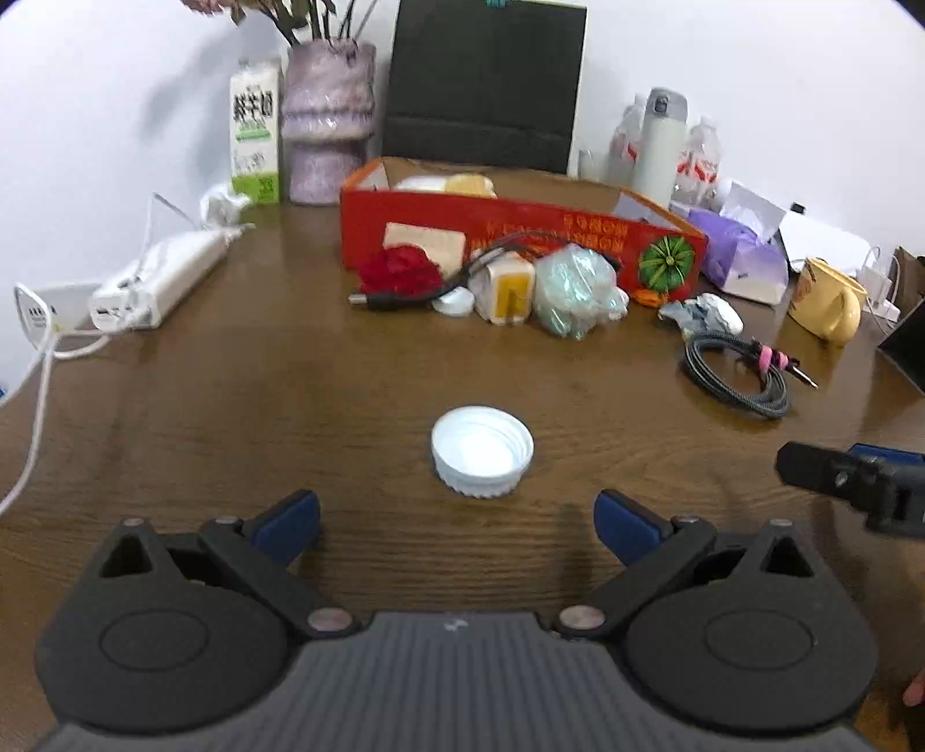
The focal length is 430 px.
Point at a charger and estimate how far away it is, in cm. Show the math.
Location: (506, 292)
Edge pixels: (501, 257), (501, 325)
Span in pixels = 325 - 257 = 68 px
Actual span ≈ 4.6 cm
Distance = focal length · actual span / span in pixels = 430 · 4.6 / 68 = 29.1 cm
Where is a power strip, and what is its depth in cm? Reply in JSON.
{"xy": [156, 284], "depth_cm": 25.2}
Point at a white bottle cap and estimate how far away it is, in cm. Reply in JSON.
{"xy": [481, 459], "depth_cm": 16.8}
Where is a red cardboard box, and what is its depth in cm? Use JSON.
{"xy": [520, 214], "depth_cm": 31.7}
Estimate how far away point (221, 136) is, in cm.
55.4
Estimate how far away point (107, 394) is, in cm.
19.5
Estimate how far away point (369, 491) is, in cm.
16.9
